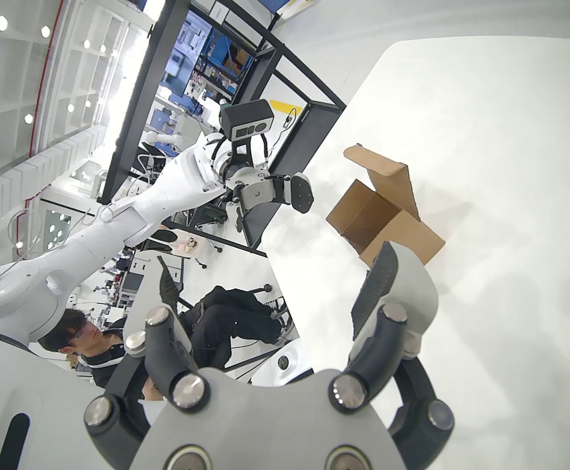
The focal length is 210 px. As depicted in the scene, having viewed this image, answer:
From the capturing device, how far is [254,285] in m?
1.649

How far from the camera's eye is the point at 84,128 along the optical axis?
4.738 metres

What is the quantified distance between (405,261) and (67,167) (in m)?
6.625

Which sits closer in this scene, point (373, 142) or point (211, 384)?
point (211, 384)

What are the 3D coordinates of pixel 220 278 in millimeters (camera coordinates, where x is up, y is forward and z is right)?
(-457, 2106, -569)

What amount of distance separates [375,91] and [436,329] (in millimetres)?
498

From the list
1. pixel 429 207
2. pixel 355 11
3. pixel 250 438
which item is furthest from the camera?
pixel 355 11

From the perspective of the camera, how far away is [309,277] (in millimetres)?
460

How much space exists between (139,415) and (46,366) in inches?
15.33

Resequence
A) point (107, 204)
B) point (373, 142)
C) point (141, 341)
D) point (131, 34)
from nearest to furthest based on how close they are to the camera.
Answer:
1. point (141, 341)
2. point (373, 142)
3. point (107, 204)
4. point (131, 34)

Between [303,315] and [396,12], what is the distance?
2505 millimetres

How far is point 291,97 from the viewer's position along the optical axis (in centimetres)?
221.1

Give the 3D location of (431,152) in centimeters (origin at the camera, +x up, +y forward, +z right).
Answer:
(12.9, 33.1, 24.6)

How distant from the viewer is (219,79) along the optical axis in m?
3.753

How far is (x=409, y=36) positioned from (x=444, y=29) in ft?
0.902

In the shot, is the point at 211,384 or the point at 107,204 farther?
the point at 107,204

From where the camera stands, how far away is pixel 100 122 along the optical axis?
4.830 meters

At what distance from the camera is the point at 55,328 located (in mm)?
830

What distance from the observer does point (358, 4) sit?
2.128m

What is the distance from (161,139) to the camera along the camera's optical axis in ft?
7.421

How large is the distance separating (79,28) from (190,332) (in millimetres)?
5833

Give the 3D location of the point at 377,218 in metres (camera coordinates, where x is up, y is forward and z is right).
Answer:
(0.020, 0.319, 0.149)

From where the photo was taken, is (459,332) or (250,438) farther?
(459,332)
